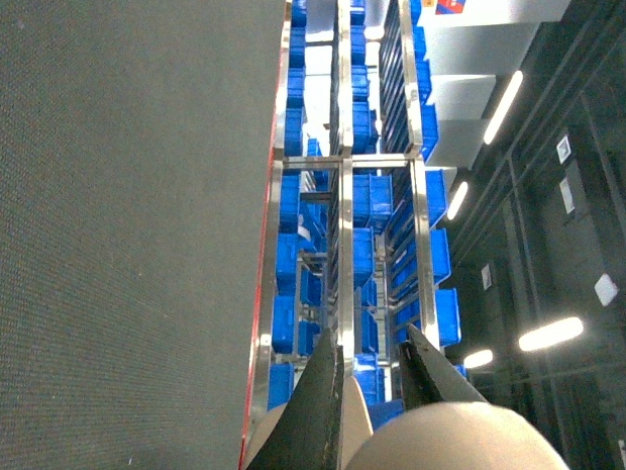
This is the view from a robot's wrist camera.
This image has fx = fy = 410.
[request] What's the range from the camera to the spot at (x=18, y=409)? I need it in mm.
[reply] approximately 194mm
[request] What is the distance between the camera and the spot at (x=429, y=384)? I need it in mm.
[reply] approximately 78mm
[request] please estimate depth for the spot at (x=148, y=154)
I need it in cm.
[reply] approximately 31.7cm
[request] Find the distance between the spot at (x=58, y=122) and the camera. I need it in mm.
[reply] approximately 221mm
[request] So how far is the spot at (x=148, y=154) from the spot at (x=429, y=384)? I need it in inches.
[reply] approximately 11.7in
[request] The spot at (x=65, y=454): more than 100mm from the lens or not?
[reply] yep
